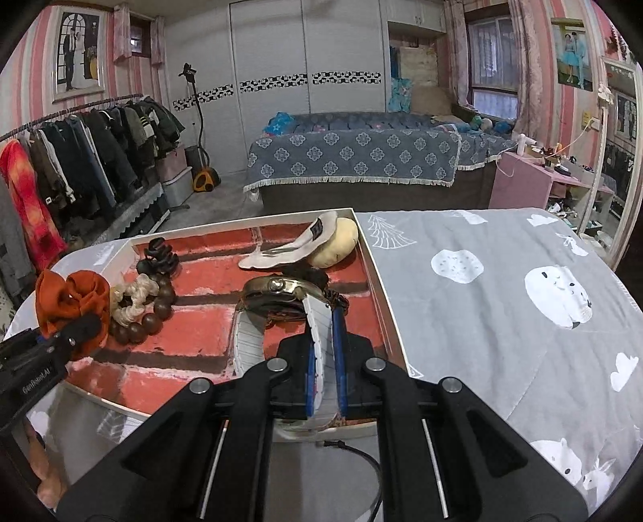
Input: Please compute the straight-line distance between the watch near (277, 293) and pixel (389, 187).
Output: 146.1 cm
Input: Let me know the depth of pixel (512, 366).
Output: 13.4 cm
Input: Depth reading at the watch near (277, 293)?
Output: 11.0 cm
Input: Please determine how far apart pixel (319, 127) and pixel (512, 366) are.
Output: 265.7 cm
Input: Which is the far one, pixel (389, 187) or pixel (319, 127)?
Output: Pixel (319, 127)
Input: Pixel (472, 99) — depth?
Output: 237.1 cm
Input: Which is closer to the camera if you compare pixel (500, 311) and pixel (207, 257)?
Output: Pixel (500, 311)
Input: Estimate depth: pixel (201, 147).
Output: 270.2 cm
